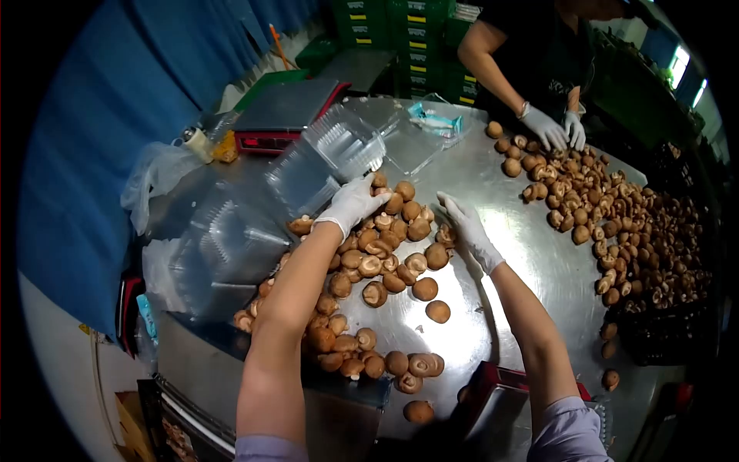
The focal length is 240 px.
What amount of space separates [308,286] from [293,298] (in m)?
0.027

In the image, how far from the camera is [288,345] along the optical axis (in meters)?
0.228

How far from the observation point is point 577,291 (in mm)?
413

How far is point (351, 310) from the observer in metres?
0.469

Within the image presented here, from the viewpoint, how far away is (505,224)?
495 millimetres

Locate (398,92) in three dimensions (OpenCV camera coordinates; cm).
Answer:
(15.3, -104.1, 148.0)

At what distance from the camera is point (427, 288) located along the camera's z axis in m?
0.439

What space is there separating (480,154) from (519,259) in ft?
0.978

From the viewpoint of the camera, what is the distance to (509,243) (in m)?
0.482

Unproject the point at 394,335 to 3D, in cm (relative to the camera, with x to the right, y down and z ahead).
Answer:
(3.3, 19.9, 44.8)

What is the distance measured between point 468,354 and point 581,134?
73.0 cm

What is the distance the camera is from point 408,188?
519 millimetres

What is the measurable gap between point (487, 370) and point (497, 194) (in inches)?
16.03

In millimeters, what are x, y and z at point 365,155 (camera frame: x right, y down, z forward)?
(-27, -174, 486)

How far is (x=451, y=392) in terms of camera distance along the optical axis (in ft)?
1.281

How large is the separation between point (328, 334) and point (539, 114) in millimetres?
737

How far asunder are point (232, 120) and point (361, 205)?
586mm

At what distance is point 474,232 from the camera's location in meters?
0.399
